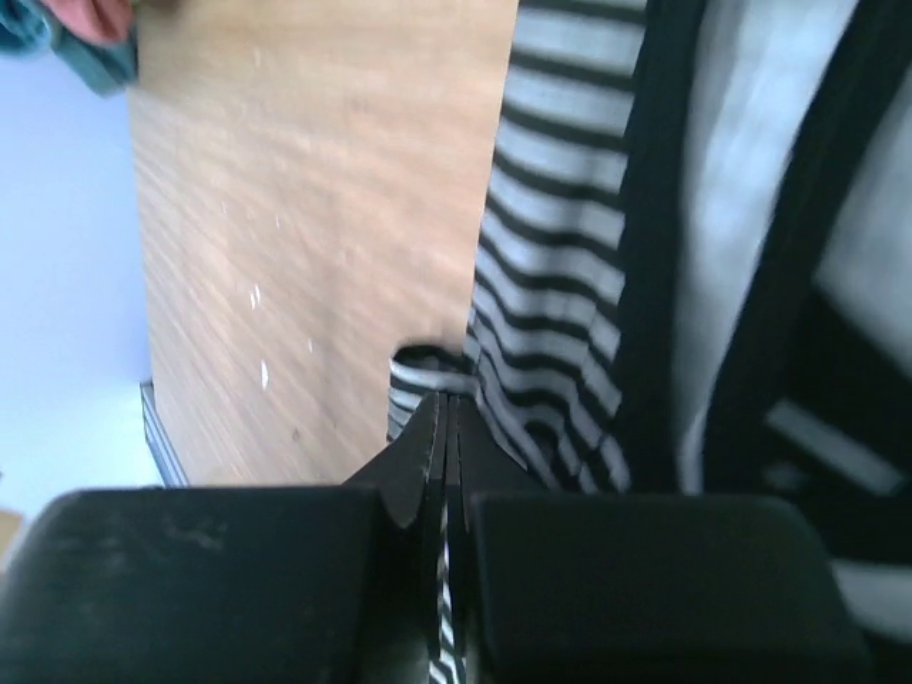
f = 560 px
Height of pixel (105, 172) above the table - 0.018 metres.
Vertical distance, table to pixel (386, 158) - 0.000 metres.
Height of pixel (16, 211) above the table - 0.094 metres.
